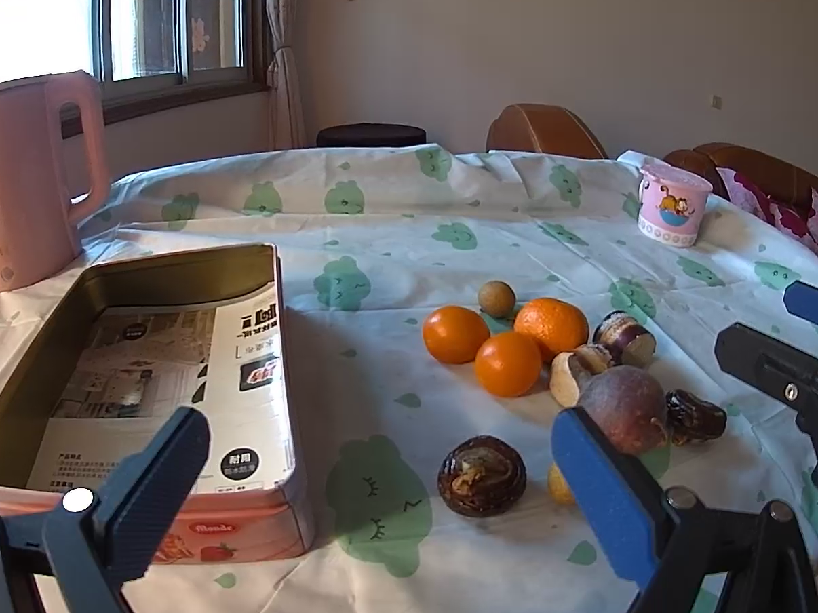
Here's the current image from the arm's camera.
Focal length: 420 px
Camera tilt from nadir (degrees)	58
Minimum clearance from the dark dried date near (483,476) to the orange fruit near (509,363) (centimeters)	4.5
